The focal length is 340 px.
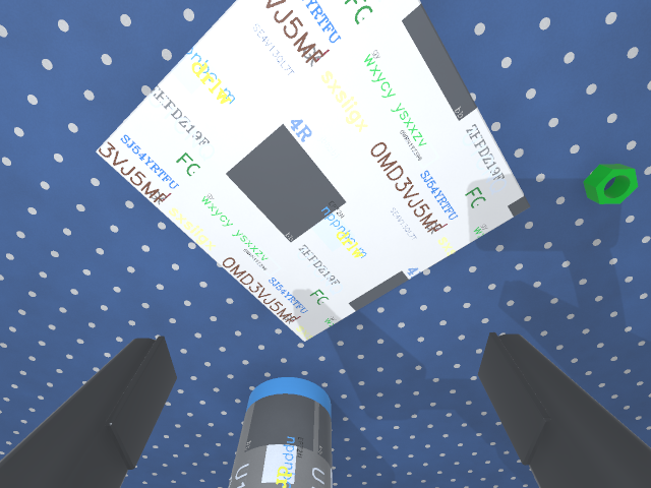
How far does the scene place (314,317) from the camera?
0.198 meters

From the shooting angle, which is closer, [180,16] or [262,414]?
[180,16]

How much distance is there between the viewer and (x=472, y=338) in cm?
24.3

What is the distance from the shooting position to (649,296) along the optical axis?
0.225 metres

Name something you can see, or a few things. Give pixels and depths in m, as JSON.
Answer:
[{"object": "nut", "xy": [617, 186], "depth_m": 0.184}, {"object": "box", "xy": [318, 153], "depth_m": 0.153}]

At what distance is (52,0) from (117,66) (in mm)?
34

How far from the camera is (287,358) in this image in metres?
0.253

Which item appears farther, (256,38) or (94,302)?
(94,302)

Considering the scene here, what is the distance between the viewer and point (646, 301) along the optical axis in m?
0.227

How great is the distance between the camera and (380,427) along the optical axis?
292mm

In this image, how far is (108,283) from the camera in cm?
22.1

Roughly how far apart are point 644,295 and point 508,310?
0.088 metres

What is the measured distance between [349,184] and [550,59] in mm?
112

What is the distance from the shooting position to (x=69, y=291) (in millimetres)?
224

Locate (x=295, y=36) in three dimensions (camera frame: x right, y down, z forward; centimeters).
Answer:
(-1.2, -8.1, 13.1)

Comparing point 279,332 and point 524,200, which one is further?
point 279,332

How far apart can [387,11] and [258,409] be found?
250 mm

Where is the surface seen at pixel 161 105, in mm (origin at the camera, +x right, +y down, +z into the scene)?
(-70, -59, 143)
